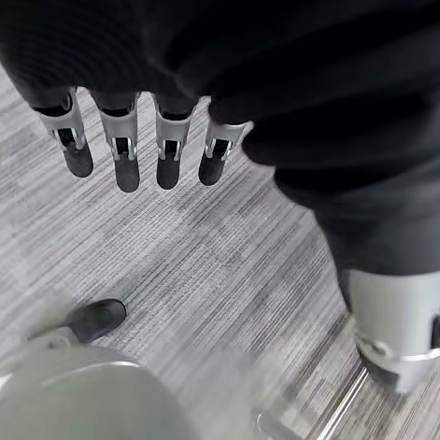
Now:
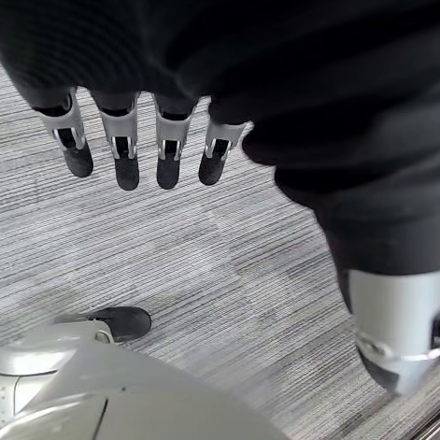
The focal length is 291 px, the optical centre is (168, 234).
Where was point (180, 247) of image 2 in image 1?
[129, 225]
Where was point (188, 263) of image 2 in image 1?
[142, 239]
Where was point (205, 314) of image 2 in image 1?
[174, 280]
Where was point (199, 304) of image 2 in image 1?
[166, 273]
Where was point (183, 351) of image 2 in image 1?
[165, 322]
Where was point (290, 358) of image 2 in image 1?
[267, 290]
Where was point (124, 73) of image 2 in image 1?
on the gripper
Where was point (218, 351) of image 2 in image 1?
[198, 309]
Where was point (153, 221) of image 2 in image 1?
[92, 210]
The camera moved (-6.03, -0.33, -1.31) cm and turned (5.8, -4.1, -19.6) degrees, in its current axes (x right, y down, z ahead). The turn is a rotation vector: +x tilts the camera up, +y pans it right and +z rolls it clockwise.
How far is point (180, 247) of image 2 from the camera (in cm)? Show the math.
In image 1: (129, 225)
Lens distortion: small
Corrected for the turn = (129, 225) rotated by (-5.8, 4.1, 19.6) degrees = (150, 245)
Shift in x = 150 - 180 = -30 px
Pixels from centre = 150 - 168 = -18 px
Depth = (focal length × move right - pixels from centre × move ahead) / shift = (291 × (-6.03) - (-18) × (-1.31)) / (-30) = (-1754.73 - 23.58) / (-30) = -1778.31 / (-30) = 59.3 cm
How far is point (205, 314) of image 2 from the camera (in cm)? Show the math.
In image 1: (174, 280)
Lens distortion: small
Corrected for the turn = (174, 280) rotated by (-5.8, 4.1, 19.6) degrees = (174, 313)
Shift in x = 174 - 205 = -31 px
Pixels from centre = 174 - 168 = 6 px
Depth = (focal length × move right - pixels from centre × move ahead) / shift = (291 × (-6.03) - 6 × (-1.31)) / (-31) = (-1754.73 - (-7.86)) / (-31) = -1746.87 / (-31) = 56.4 cm
